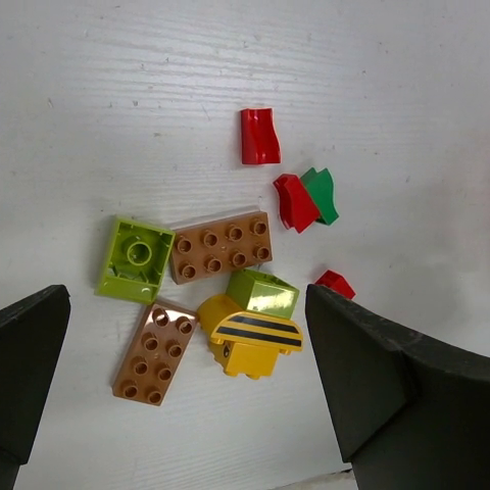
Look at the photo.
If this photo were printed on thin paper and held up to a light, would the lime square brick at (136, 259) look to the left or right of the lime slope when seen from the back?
right
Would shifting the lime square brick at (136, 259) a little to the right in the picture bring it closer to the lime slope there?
yes
